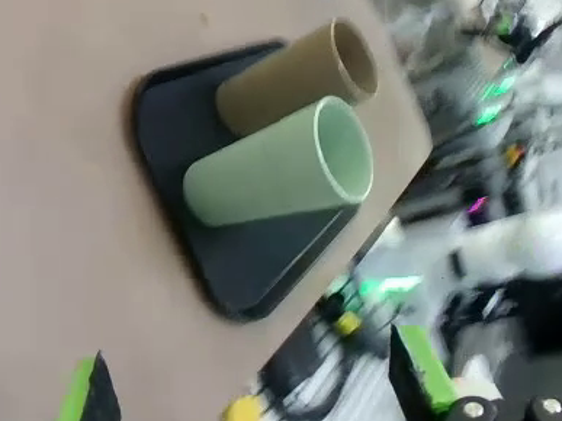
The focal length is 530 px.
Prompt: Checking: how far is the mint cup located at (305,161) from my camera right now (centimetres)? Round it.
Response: Somewhere near 38 centimetres.

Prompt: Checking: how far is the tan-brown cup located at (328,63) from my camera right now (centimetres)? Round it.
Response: Somewhere near 46 centimetres.

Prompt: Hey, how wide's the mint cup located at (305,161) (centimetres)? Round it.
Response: About 7 centimetres, judging by the image.

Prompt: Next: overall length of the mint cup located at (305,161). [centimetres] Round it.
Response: Estimated 17 centimetres.

